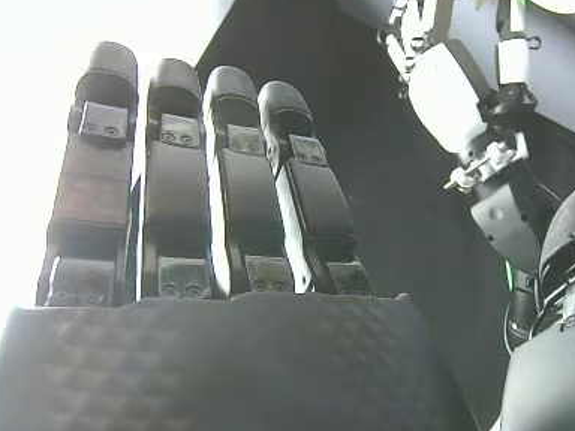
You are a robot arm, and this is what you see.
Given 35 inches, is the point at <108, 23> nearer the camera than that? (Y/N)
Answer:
Y
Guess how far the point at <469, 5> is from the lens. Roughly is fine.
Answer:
About 21 inches from the camera.
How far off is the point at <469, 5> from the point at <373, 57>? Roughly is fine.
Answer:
About 12 inches, straight-line.
